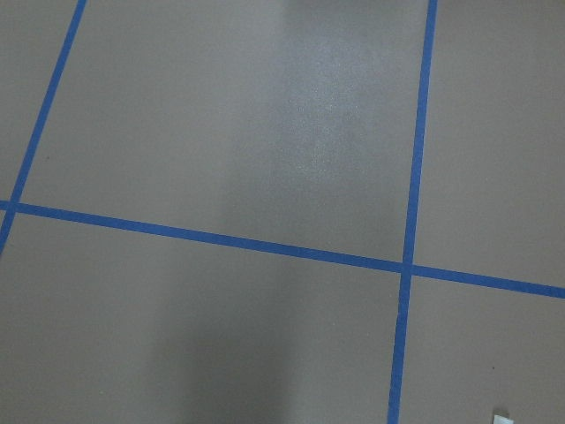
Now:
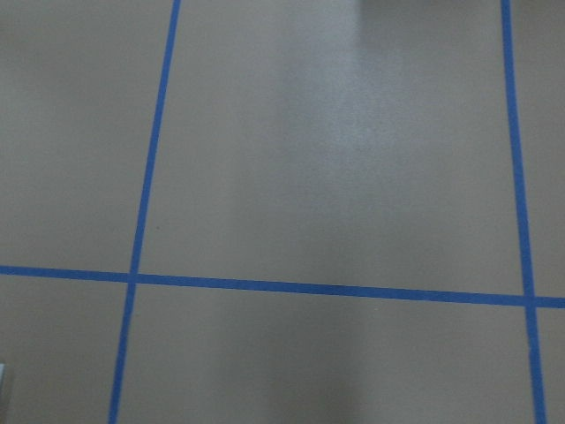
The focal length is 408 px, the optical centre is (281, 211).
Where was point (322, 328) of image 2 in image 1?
[203, 276]
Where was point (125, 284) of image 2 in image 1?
[4, 212]
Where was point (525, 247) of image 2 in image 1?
[411, 218]
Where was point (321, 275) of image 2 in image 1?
[211, 224]
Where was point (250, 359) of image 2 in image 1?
[124, 301]
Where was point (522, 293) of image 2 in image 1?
[401, 261]
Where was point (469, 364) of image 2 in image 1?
[340, 323]
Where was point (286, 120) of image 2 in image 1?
[200, 65]
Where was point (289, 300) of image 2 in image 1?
[174, 246]
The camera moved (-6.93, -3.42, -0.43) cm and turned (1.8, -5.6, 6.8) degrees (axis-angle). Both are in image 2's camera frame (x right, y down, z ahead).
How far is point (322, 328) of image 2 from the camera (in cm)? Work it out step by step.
Same point in image 1: (203, 276)
Lens distortion: small
With the camera's turn undone = (203, 276) rotated by (-1.8, 5.6, -6.8) degrees = (252, 295)
Shift in x = 252 - 322 = -70 px
Pixels from centre = 252 - 281 = -29 px
Depth = (focal length · move right - pixels from centre · move ahead) / shift = (408 · (-6.93) - (-29) · (-0.43)) / (-70) = (-2827.44 - 12.47) / (-70) = -2839.91 / (-70) = 40.6 cm
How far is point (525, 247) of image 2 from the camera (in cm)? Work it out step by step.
Same point in image 1: (411, 218)
Lens distortion: small
With the camera's turn undone = (411, 218) rotated by (-1.8, 5.6, -6.8) degrees = (457, 213)
Shift in x = 457 - 525 = -68 px
Pixels from centre = 457 - 281 = 176 px
Depth = (focal length · move right - pixels from centre · move ahead) / shift = (408 · (-6.93) - 176 · (-0.43)) / (-68) = (-2827.44 - (-75.68)) / (-68) = -2751.76 / (-68) = 40.5 cm
